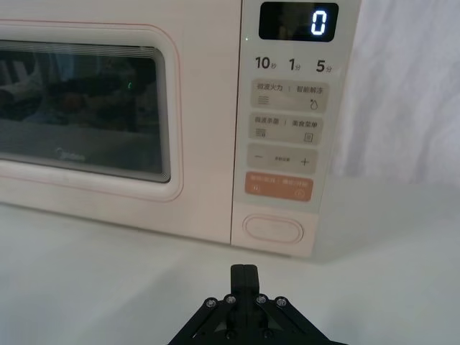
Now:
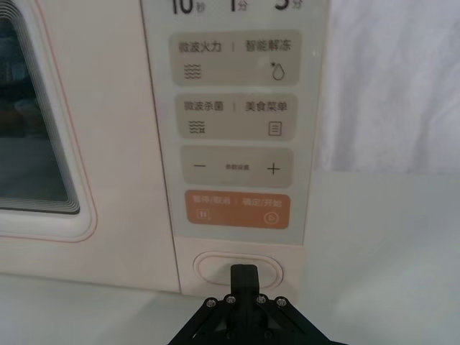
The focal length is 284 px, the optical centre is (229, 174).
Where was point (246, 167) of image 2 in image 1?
[288, 159]
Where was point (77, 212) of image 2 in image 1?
[168, 181]
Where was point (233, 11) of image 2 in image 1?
[292, 70]
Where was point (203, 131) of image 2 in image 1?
[264, 135]
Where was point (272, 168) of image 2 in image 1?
[304, 161]
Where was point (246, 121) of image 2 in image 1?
[291, 132]
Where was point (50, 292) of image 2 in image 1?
[135, 238]
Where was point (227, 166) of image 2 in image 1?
[276, 158]
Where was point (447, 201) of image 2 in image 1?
[433, 206]
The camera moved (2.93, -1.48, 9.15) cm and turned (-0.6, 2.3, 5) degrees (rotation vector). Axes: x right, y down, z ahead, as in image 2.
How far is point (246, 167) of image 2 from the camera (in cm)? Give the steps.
In image 1: (288, 159)
Lens distortion: small
Corrected for the turn = (288, 159) rotated by (0.6, -2.3, -5) degrees = (275, 152)
Shift in x = 275 - 246 = 29 px
Pixels from centre = 275 - 229 = 46 px
Depth = (focal length * move right - pixels from centre * move ahead) / shift = (284 * 2.93 - 46 * 9.15) / 29 = (832.12 - 420.9) / 29 = 411.22 / 29 = 14.2 cm
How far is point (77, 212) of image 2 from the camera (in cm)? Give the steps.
In image 1: (168, 181)
Lens distortion: small
Corrected for the turn = (168, 181) rotated by (0.6, -2.3, -5) degrees = (157, 184)
Shift in x = 157 - 77 = 80 px
Pixels from centre = 157 - 229 = -72 px
Depth = (focal length * move right - pixels from centre * move ahead) / shift = (284 * 2.93 - (-72) * 9.15) / 80 = (832.12 - (-658.8)) / 80 = 1490.92 / 80 = 18.6 cm
